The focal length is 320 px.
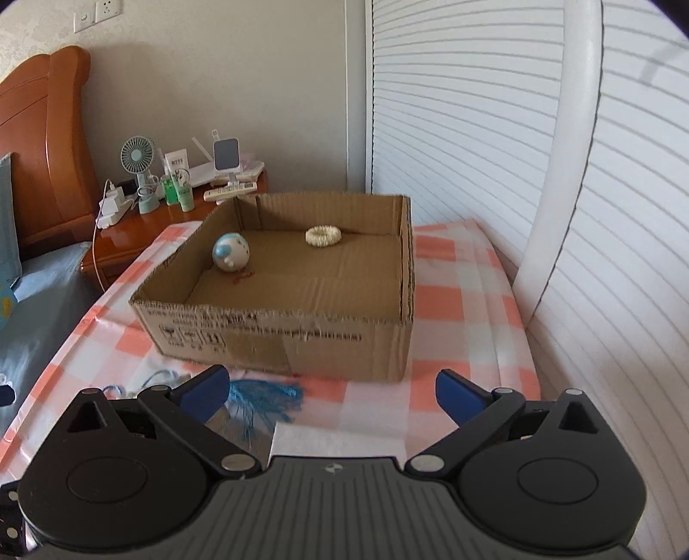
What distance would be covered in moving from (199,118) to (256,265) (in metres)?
0.721

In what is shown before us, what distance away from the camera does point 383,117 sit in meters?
0.796

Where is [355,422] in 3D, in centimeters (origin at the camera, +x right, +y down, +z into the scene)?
(1.8, 10.4, 25.1)

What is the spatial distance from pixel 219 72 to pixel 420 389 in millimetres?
971

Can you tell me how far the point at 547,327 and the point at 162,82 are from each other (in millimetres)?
1092

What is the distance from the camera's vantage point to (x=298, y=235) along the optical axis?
0.458 meters

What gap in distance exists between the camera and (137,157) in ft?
2.216

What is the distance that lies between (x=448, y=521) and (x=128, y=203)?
99.6cm

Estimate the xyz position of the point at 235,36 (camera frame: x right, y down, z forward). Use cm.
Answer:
(-28.5, -75.8, 67.6)

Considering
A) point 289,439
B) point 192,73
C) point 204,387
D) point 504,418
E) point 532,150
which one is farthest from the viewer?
point 192,73

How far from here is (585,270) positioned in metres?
0.257

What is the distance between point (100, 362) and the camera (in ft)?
0.986

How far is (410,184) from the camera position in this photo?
29.09 inches

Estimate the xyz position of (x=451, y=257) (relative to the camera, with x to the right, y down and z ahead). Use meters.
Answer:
(0.162, -0.053, 0.417)

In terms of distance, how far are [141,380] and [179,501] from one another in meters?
0.305

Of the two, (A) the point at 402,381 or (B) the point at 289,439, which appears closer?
(B) the point at 289,439

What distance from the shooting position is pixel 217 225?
41.1 centimetres

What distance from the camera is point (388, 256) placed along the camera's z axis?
0.409 m

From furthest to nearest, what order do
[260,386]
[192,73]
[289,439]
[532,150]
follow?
1. [192,73]
2. [532,150]
3. [260,386]
4. [289,439]

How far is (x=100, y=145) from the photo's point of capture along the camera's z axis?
74.7cm

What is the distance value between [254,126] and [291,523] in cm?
103.5

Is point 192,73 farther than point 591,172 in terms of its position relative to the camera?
Yes
